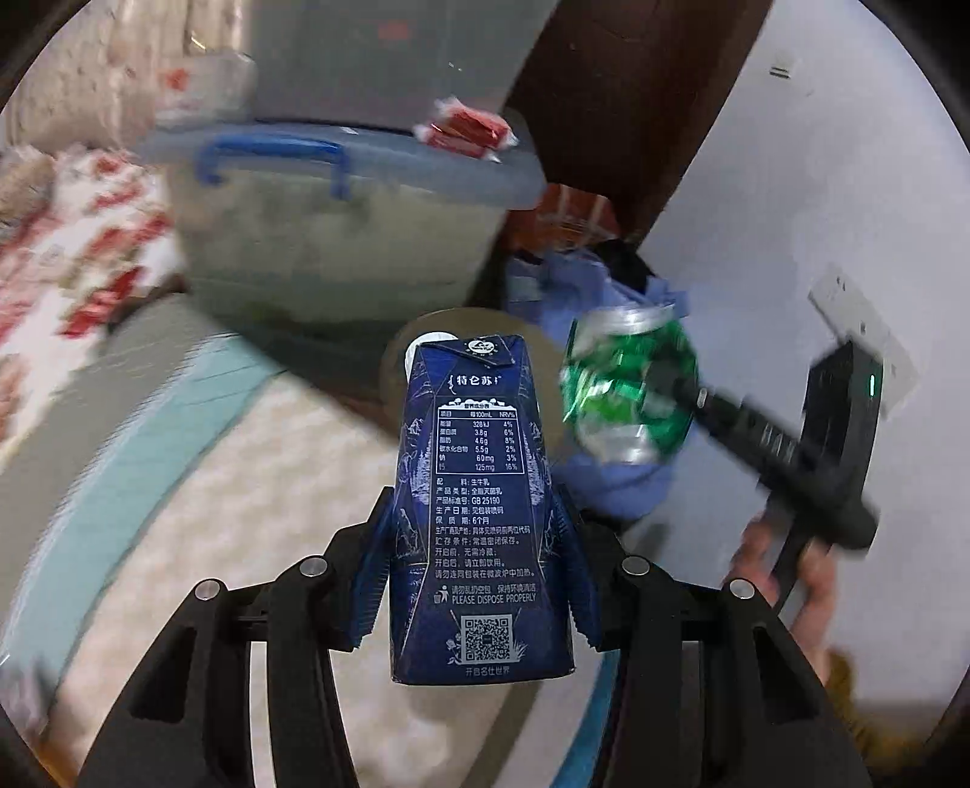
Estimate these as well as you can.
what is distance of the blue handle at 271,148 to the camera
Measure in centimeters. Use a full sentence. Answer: Seen from the camera, the blue handle at 271,148 lies at a depth of 21.5 cm.
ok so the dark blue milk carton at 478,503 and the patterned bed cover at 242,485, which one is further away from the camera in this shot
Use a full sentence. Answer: Of the dark blue milk carton at 478,503 and the patterned bed cover at 242,485, the one with the larger depth is the patterned bed cover.
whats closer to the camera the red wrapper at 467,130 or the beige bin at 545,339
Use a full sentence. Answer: Weighing the red wrapper at 467,130 against the beige bin at 545,339 for camera distance, the nearer is the red wrapper.
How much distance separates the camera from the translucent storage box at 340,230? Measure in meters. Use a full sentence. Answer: From the lens, the translucent storage box at 340,230 is about 0.314 m away.
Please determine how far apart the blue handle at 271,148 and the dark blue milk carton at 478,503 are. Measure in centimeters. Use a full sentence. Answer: Between the blue handle at 271,148 and the dark blue milk carton at 478,503, the distance is 31.4 cm.
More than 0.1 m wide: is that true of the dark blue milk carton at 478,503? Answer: no
